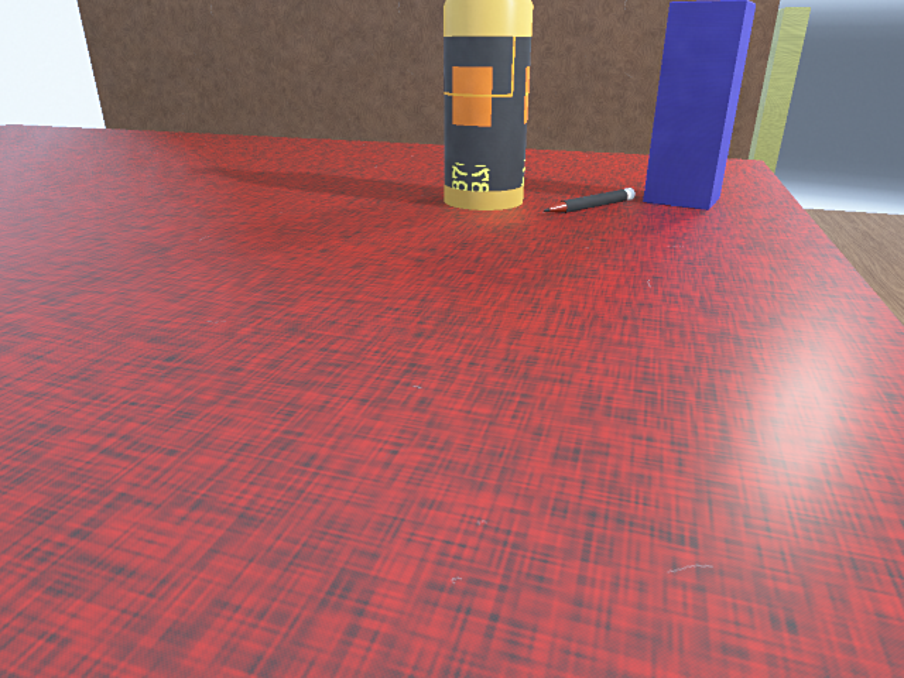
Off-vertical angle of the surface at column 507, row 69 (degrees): 0°
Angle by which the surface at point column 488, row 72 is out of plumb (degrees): 0°
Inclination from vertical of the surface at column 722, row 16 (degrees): 0°
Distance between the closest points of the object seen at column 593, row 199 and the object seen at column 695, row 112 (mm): 8 millimeters
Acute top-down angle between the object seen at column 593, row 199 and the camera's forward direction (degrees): 53°
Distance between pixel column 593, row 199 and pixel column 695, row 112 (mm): 100 millimeters
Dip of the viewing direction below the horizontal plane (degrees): 25°
